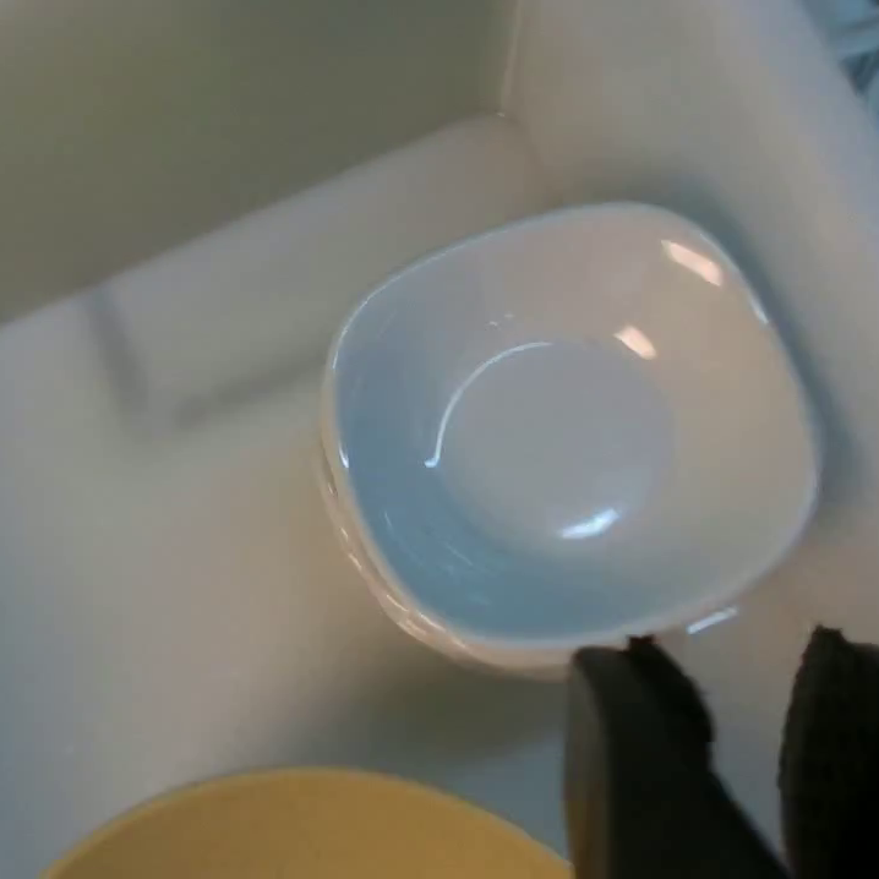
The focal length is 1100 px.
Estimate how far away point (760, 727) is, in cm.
11.4
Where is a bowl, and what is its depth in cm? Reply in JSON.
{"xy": [567, 433], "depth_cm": 33.3}
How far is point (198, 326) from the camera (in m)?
0.463
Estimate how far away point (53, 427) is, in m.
0.464
